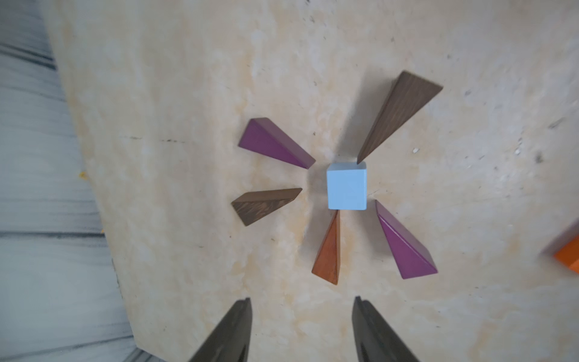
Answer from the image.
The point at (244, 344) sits 3.3in from the camera.
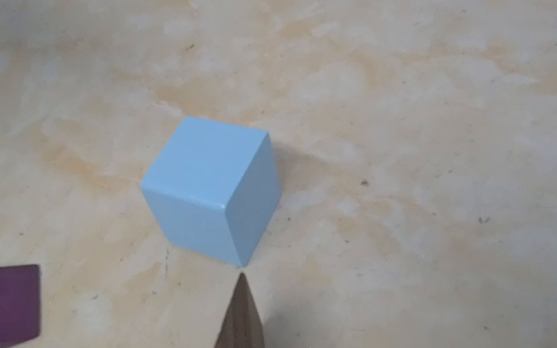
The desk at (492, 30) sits 7.8in from the camera.
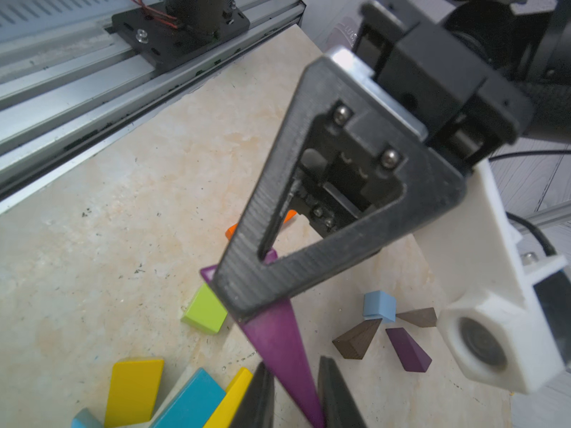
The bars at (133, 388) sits 6.5in from the camera.
